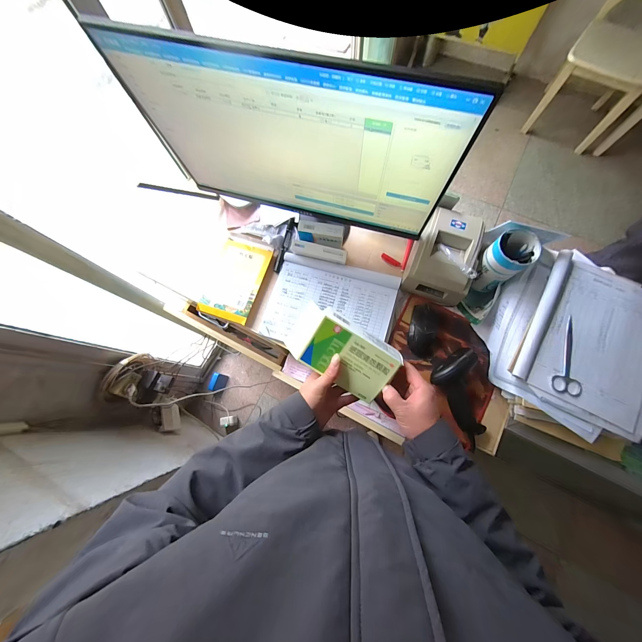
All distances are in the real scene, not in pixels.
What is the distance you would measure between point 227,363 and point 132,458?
66.6cm

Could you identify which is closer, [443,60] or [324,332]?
[324,332]

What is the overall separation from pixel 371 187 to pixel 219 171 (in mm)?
333

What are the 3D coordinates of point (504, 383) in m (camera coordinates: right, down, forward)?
(0.364, 0.125, 0.536)

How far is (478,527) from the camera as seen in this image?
0.33 metres

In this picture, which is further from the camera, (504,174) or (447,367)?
(504,174)

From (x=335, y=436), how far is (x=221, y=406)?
43.12 inches

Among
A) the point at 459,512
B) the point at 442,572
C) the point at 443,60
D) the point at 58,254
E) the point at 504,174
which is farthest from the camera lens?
the point at 443,60

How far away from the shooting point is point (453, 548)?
22.1 centimetres

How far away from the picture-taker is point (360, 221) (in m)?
0.60

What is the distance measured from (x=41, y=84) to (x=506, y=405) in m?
1.12

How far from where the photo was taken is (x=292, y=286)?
25.72 inches

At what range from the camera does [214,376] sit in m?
1.33

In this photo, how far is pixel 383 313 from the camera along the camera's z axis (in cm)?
61.8

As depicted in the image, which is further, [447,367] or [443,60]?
[443,60]

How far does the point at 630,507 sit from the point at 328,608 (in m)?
1.74

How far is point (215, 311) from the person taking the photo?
0.64 meters

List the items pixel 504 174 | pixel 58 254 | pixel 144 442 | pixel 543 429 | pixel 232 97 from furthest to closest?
pixel 504 174, pixel 144 442, pixel 58 254, pixel 543 429, pixel 232 97

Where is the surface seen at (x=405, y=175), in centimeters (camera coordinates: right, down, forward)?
(13.7, -23.5, 43.7)

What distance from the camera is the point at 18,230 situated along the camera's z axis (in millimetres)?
533

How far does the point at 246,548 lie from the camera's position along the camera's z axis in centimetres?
19.2

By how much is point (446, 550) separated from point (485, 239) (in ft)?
1.91

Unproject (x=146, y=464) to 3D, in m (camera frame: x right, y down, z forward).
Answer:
(-0.522, 0.427, 0.805)
